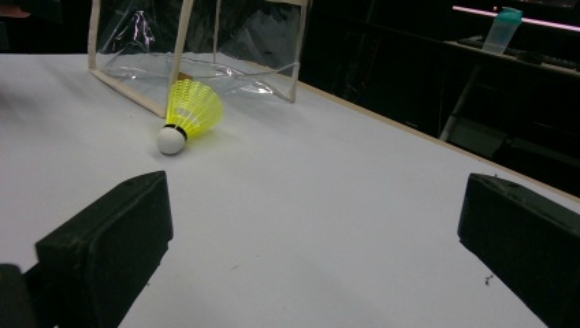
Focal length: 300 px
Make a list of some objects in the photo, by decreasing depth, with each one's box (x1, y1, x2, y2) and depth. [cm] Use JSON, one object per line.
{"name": "teal shaker bottle", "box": [483, 7, 523, 55], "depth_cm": 100.5}
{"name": "yellow shuttlecock", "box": [157, 79, 223, 154], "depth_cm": 31.2}

